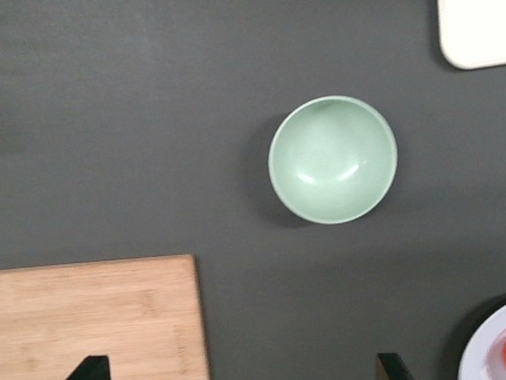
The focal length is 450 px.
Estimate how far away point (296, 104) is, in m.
0.52
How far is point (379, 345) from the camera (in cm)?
59.0
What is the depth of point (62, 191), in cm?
52.2
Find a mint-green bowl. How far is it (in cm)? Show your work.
Location: (333, 149)
Endpoints: (286, 206), (379, 113)
Size in the image = sqrt((379 - 286)**2 + (206 - 113)**2) = 132 px
Physical size ~ 13.8 cm
Distance = focal length * physical size / size in the image = 450 * 13.8 / 132 = 47.0 cm
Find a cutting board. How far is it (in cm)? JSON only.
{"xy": [8, 334], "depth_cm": 54.4}
